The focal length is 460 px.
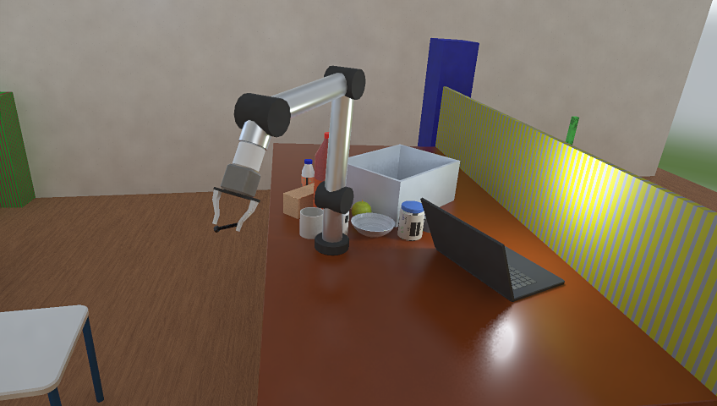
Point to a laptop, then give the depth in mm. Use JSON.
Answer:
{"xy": [486, 256], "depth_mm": 1198}

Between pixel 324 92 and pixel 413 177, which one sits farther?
pixel 413 177

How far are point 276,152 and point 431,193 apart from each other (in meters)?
0.961

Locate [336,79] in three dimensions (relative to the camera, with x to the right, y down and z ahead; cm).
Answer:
(-5.6, -32.2, 118.7)

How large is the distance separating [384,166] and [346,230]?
0.526 metres

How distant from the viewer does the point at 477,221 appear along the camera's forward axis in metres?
1.703

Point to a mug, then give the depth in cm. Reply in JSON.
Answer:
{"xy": [310, 223], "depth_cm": 145.7}

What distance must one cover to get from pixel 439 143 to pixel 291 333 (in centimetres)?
180.5

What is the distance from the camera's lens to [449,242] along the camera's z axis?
135.0 cm

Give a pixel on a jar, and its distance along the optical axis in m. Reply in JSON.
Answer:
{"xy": [411, 221], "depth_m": 1.478}

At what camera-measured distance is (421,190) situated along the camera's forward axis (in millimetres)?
1661

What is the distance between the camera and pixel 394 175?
202.0 cm

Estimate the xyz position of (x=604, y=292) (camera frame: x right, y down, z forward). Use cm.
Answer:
(68.7, 24.9, 127.6)

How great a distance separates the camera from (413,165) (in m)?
1.967

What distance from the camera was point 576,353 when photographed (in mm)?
1040

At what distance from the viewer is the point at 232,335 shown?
2343 mm

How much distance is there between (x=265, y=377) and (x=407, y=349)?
31.5 centimetres

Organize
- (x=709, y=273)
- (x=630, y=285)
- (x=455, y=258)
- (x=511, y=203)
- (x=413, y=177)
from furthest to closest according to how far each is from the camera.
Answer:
1. (x=511, y=203)
2. (x=413, y=177)
3. (x=455, y=258)
4. (x=630, y=285)
5. (x=709, y=273)

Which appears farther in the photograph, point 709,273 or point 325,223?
point 325,223

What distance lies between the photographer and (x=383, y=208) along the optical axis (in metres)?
1.619

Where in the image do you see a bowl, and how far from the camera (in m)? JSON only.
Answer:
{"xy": [373, 224], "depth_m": 1.592}
